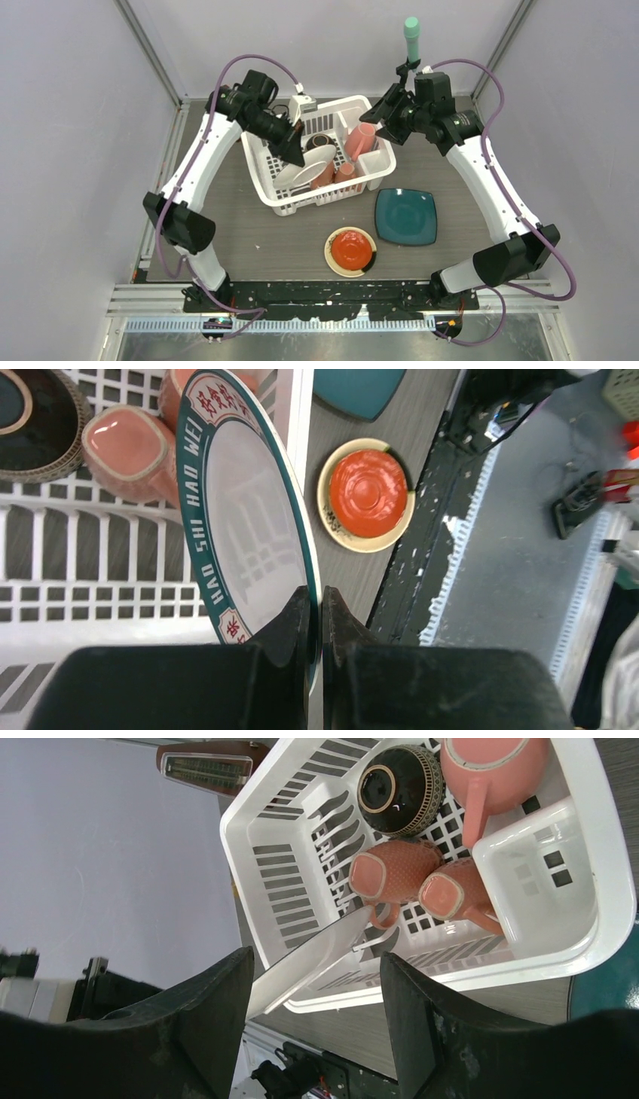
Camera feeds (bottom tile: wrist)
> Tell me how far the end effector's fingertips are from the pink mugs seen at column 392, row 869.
219mm
